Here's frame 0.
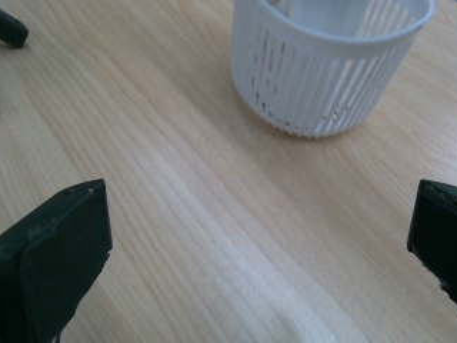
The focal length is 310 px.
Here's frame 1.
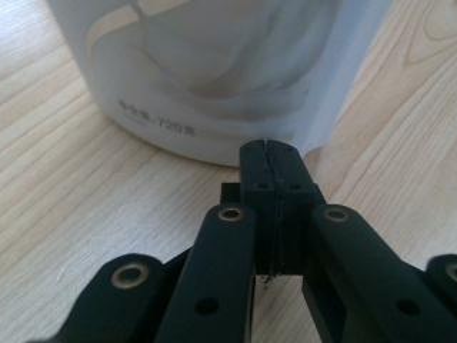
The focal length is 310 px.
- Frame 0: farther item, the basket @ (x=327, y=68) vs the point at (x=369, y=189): the point at (x=369, y=189)
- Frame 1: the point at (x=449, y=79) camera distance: 15.5 cm
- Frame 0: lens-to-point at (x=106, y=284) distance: 17.5 cm
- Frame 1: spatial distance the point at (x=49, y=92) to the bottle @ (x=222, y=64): 9.1 cm
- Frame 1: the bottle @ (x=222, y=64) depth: 9.1 cm
